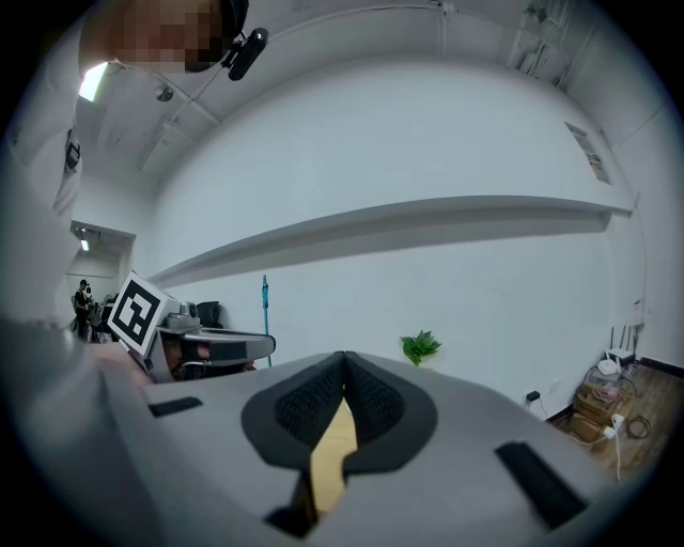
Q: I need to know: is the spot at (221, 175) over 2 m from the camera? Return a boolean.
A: False
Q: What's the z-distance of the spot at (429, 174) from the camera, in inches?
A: 23.0
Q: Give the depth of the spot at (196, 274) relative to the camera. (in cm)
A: 116.9
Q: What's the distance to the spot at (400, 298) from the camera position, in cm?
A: 74.1
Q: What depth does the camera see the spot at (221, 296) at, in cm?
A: 105.0
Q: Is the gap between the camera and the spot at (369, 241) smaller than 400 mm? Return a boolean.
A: False
